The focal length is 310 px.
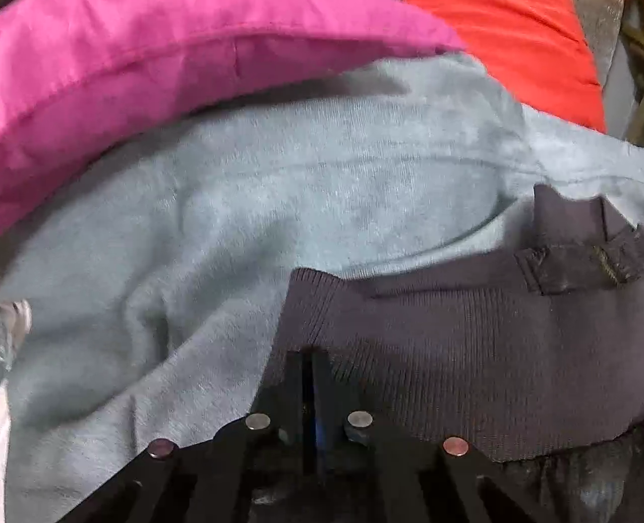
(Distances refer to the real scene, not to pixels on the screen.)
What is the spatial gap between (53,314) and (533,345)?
1.082 feet

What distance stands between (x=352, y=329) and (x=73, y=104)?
16.0cm

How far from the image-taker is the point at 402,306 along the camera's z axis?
0.15m

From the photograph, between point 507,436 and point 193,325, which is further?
point 193,325

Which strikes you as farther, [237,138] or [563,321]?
[237,138]

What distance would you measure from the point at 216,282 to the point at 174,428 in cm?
8.8

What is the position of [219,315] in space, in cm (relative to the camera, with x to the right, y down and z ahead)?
(-5.9, 3.1, 16.9)

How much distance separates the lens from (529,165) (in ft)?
0.73

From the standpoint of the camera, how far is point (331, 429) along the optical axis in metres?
0.08

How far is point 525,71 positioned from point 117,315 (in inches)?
22.68

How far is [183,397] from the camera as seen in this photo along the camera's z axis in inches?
5.52

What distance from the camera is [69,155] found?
10.9 centimetres

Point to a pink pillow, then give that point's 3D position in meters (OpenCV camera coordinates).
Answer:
[126,60], at (-0.075, -0.081, 0.083)

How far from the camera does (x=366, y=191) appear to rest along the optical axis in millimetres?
179

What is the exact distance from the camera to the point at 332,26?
110mm

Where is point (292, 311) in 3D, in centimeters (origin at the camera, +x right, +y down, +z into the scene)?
(-1.4, 2.4, 14.4)

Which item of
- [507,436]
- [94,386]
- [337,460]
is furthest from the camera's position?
[94,386]

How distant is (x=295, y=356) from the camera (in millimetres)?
115
